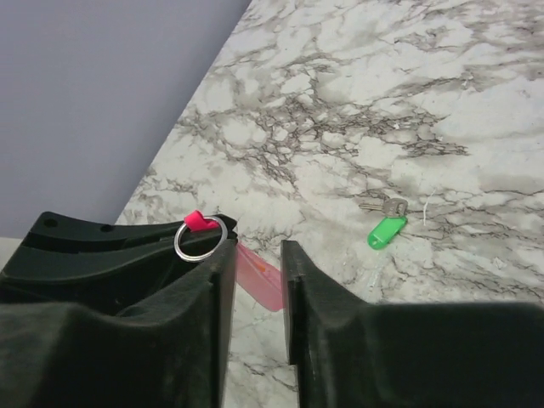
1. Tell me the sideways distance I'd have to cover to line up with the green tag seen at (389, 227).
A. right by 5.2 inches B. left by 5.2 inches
A
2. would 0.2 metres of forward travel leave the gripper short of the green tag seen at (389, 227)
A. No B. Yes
A
